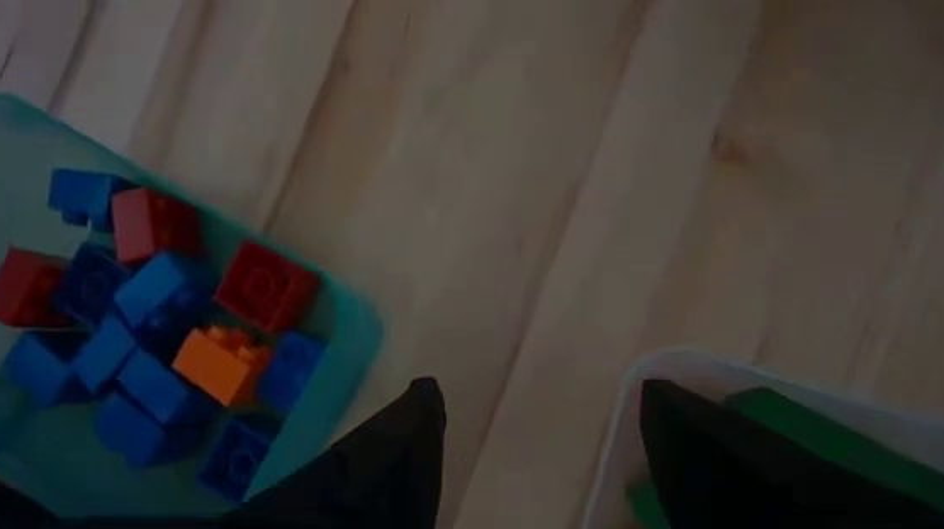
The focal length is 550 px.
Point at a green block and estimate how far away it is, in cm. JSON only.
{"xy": [797, 423], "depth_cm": 21.7}
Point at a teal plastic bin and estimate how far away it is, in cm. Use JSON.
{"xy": [43, 451], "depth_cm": 27.0}
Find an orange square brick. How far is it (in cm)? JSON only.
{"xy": [219, 361], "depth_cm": 22.8}
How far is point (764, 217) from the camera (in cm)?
23.2
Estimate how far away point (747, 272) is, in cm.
23.1
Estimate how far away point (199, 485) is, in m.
0.252
